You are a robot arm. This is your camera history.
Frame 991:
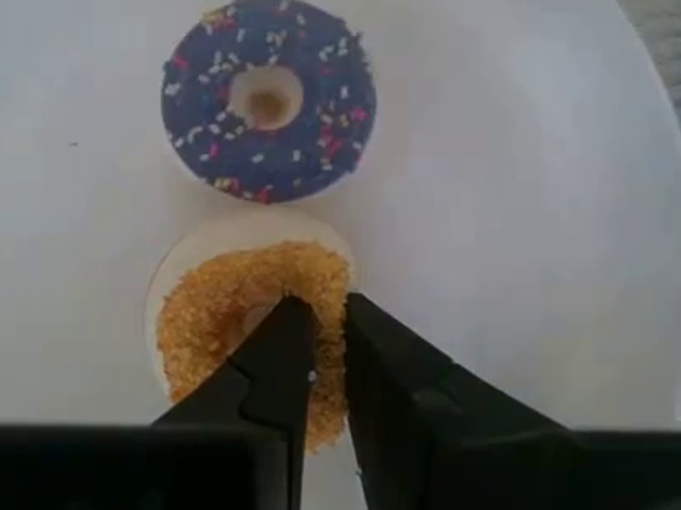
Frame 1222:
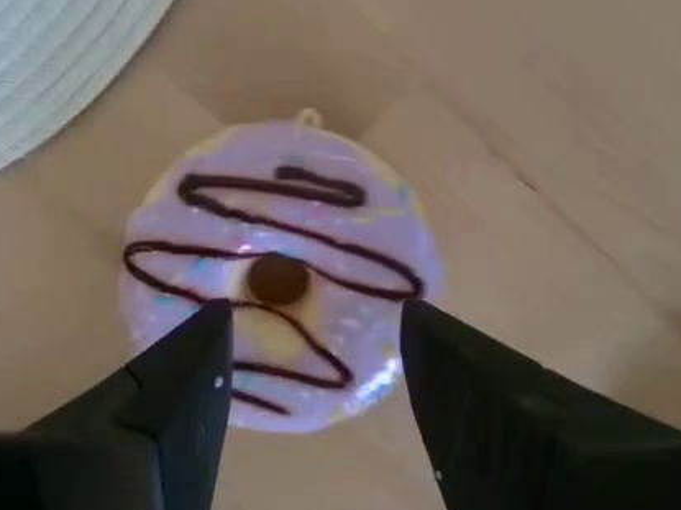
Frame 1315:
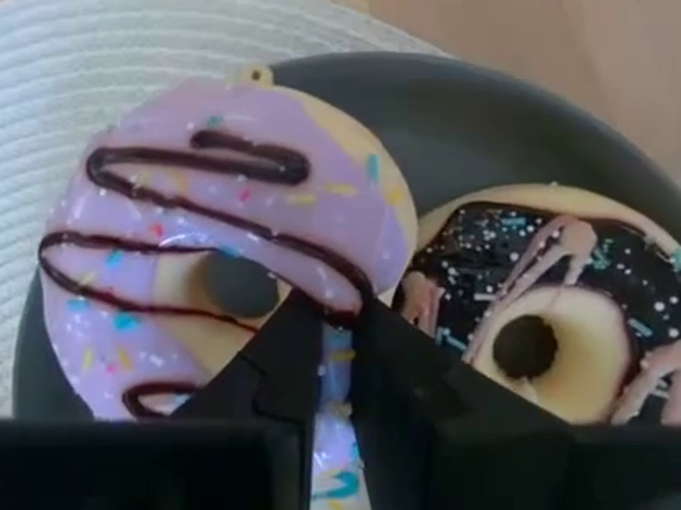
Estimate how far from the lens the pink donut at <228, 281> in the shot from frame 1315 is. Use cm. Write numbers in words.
Ten centimetres
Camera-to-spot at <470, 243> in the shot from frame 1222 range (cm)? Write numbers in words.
Sixteen centimetres
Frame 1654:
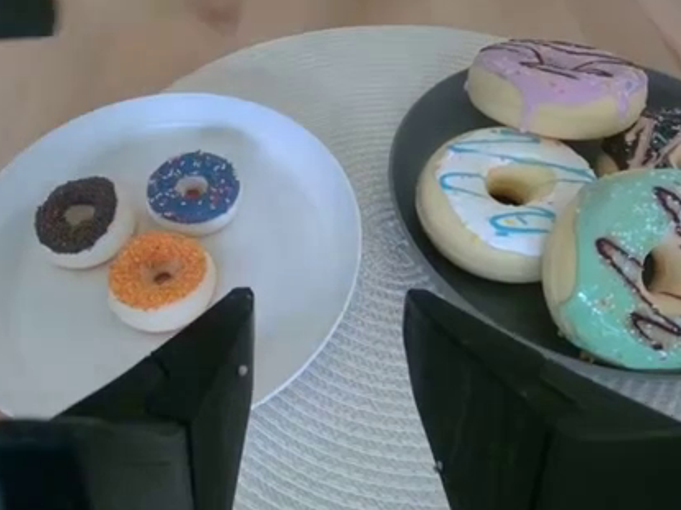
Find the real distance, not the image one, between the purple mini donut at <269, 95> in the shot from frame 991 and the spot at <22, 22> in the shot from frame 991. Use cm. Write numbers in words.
Seven centimetres
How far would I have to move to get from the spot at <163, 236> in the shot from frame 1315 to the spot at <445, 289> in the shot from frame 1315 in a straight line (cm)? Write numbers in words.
Six centimetres
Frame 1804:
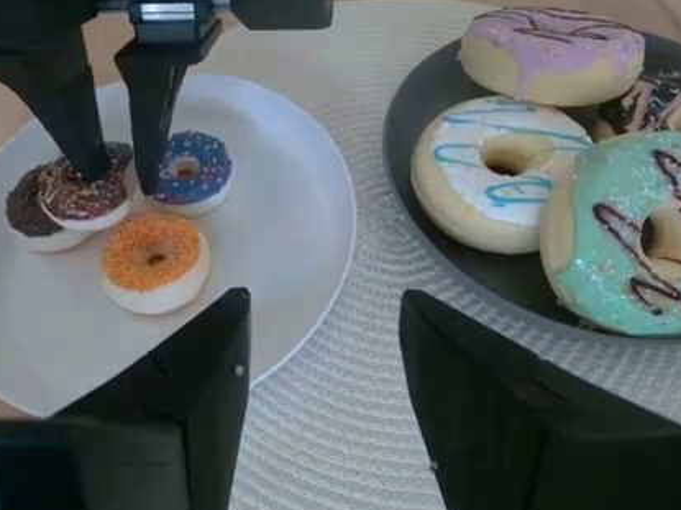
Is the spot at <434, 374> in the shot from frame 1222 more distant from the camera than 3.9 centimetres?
Yes
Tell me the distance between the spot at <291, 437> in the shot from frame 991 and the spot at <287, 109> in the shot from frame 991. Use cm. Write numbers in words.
Seven centimetres
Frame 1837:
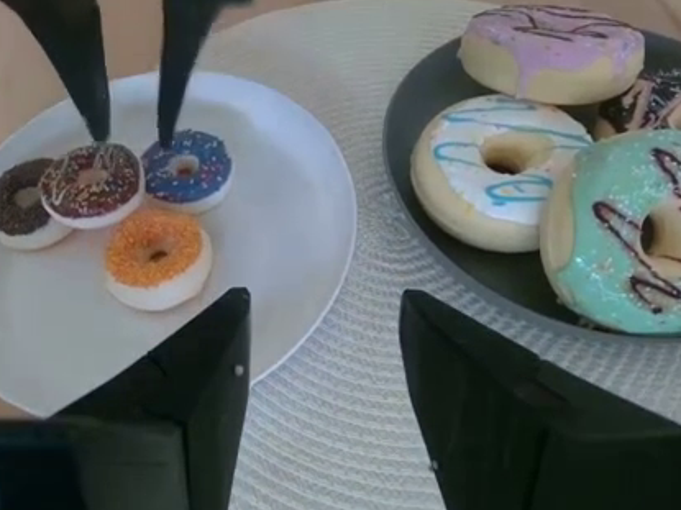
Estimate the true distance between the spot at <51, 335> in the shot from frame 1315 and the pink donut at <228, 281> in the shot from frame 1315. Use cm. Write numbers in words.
Four centimetres
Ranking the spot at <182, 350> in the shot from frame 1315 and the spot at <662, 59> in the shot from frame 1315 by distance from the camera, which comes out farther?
The spot at <662, 59> in the shot from frame 1315
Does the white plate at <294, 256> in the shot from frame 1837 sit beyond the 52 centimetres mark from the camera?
No
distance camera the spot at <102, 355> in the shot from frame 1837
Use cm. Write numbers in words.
Twenty-one centimetres
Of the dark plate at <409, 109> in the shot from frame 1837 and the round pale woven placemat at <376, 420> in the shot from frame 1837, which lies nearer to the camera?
The round pale woven placemat
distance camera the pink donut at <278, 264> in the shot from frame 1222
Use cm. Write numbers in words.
Twelve centimetres
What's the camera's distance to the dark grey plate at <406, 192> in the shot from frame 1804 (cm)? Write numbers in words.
Twenty-five centimetres
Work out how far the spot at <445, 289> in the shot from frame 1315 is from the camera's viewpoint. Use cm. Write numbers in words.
Eleven centimetres
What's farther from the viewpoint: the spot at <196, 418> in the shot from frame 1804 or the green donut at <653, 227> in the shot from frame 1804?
The green donut at <653, 227> in the shot from frame 1804
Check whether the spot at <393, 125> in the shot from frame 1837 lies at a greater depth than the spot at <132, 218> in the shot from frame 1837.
Yes
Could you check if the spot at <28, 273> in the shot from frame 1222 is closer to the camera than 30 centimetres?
Yes
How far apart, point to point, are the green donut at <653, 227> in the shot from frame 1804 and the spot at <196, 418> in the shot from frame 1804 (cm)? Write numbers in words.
Twenty-two centimetres
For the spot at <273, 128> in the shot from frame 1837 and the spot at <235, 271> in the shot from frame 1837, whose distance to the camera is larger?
The spot at <273, 128> in the shot from frame 1837
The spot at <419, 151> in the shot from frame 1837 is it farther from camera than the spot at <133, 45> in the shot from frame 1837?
No
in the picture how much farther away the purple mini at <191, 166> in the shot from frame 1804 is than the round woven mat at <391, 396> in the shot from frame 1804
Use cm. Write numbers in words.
Four centimetres
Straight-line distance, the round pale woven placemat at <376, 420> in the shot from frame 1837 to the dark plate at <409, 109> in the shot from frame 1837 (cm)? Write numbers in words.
Fifteen centimetres
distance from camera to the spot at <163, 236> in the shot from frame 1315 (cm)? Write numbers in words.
Nine centimetres
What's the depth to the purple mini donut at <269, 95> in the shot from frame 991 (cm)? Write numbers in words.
Eleven centimetres
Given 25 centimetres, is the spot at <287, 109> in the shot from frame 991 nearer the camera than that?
Yes
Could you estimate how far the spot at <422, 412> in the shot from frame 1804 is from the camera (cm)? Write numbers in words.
Ten centimetres
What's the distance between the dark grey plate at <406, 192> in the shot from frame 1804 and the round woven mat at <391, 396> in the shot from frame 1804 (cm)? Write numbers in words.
Nine centimetres
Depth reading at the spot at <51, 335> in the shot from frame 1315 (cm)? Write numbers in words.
Ten centimetres
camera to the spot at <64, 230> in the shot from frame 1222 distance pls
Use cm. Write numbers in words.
Fourteen centimetres
